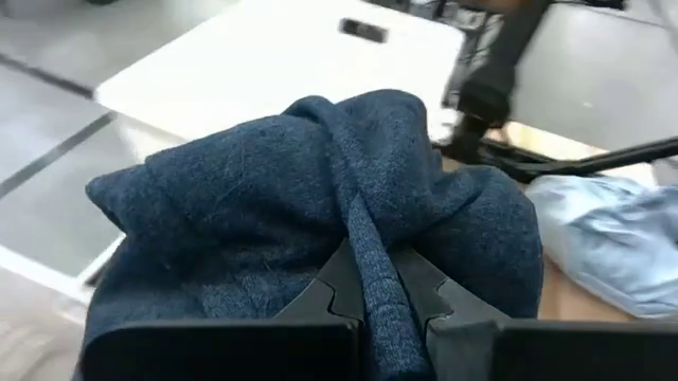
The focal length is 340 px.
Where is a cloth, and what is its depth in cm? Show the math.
Pixel: (608, 218)
Edges: (602, 177), (602, 297)
Apparent size = 297 - 177 = 120 px
Actual size: about 17.9 cm
Depth = focal length * actual size / apparent size = 340 * 17.9 / 120 = 50.7 cm
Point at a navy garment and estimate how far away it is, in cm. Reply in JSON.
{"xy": [236, 210], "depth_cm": 10.5}
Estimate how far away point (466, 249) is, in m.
0.101
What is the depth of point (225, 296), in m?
0.112
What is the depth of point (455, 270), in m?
0.103
